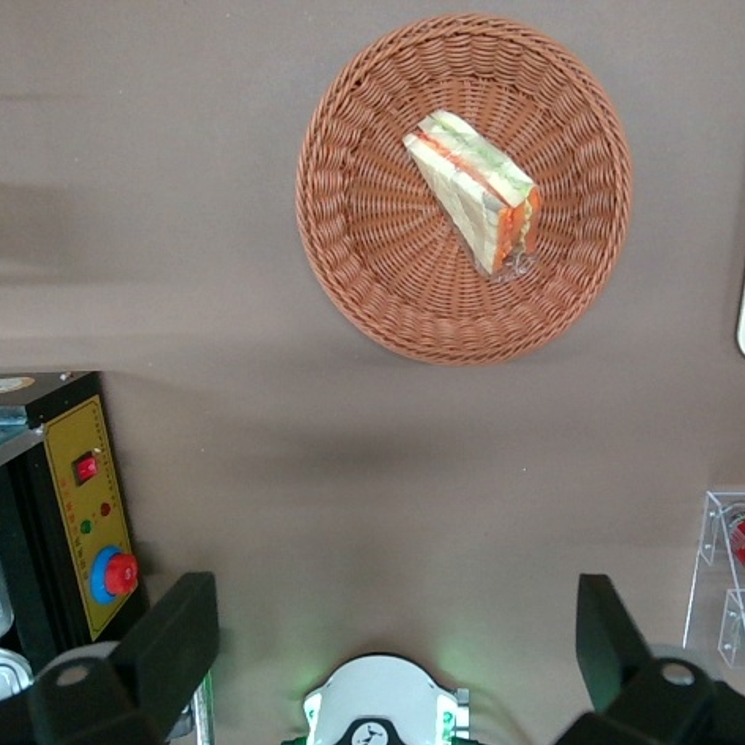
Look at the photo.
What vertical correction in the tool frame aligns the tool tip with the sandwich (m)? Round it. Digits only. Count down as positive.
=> -0.15
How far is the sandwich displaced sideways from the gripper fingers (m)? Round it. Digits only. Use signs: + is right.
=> +0.04
